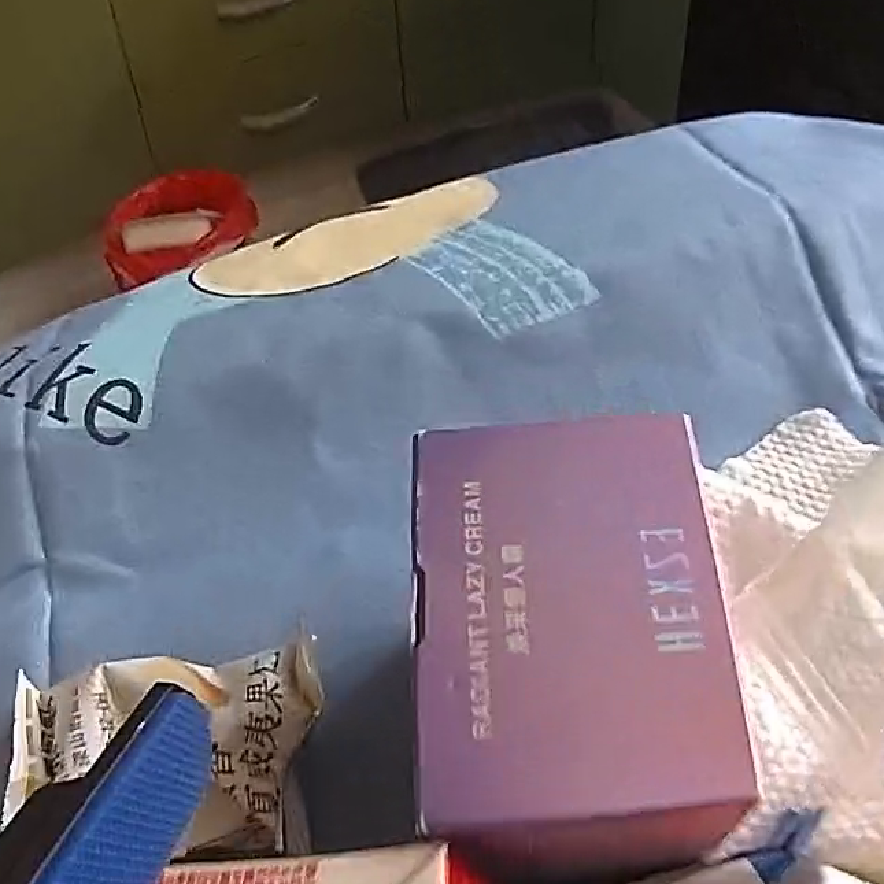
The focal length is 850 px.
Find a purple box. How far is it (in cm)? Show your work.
Pixel: (581, 713)
Edges: (414, 662), (728, 636)
Apparent span = √((728 − 414)² + (662 − 636)²) = 315 px
Actual span ≈ 5.2 cm
Distance from the camera = focal length × actual span ÷ apparent span = 850 × 5.2 ÷ 315 = 14.0 cm
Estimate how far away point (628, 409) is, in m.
0.252
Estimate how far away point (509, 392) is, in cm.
25.1
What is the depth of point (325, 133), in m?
1.409
